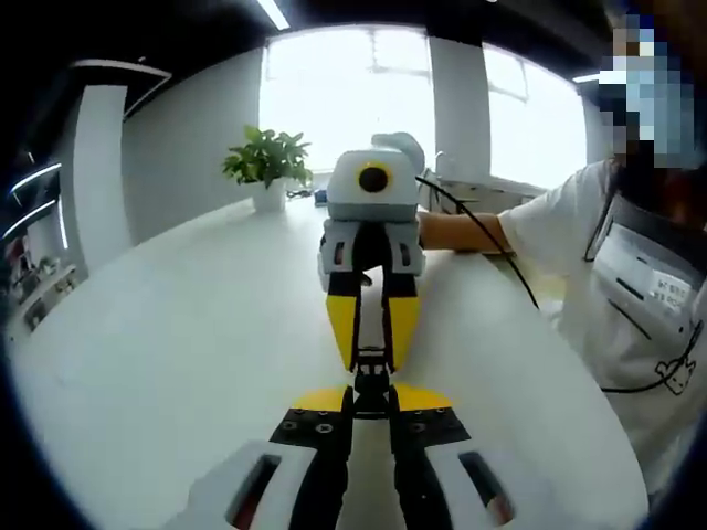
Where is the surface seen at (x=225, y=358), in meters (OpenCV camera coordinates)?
(-0.131, 0.078, 0.185)

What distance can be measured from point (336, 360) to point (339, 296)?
0.057 metres

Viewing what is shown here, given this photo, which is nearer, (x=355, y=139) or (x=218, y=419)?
(x=218, y=419)

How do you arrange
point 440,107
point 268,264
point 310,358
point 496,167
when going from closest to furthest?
1. point 310,358
2. point 268,264
3. point 440,107
4. point 496,167

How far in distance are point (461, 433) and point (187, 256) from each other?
616mm

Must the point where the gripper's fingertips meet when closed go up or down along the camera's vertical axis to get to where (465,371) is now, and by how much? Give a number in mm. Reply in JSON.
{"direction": "down", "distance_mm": 28}

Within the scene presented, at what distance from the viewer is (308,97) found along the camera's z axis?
5.938ft

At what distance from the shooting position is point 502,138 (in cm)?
191.0

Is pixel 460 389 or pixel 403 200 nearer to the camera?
pixel 460 389

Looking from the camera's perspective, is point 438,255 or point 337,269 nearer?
point 337,269

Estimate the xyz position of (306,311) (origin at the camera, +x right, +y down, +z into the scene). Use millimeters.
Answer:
(-64, 40, 256)

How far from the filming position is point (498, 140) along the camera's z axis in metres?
1.926

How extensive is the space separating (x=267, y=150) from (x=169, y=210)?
273.0 centimetres

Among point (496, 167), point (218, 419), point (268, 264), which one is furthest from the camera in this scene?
point (496, 167)

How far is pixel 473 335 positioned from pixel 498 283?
137mm

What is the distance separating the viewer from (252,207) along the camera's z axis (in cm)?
107.2

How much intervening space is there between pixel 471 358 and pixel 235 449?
20.0 cm

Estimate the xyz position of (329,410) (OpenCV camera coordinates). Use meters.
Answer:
(-0.014, 0.055, 0.085)

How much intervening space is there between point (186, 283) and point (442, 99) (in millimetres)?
2563

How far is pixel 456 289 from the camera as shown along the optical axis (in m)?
0.289

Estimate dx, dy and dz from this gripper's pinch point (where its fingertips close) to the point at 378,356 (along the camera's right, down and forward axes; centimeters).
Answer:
(1.3, 0.7, 3.9)

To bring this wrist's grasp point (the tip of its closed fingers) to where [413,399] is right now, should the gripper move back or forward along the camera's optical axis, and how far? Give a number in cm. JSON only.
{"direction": "back", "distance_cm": 3.3}

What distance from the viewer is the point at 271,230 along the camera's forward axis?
0.594 meters

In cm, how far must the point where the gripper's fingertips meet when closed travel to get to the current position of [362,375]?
1.3

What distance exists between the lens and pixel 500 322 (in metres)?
0.222

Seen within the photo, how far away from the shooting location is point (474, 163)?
6.786 feet

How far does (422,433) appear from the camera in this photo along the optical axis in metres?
0.066
